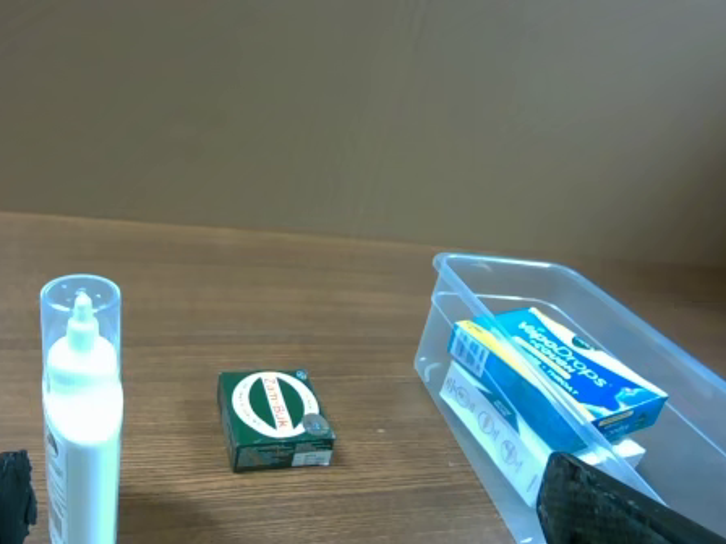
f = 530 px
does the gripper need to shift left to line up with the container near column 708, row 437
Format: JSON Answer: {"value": false}
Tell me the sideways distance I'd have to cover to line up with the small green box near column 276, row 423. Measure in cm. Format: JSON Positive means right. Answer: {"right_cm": -0.9}
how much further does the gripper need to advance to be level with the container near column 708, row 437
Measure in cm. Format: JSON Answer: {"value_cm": 17.4}
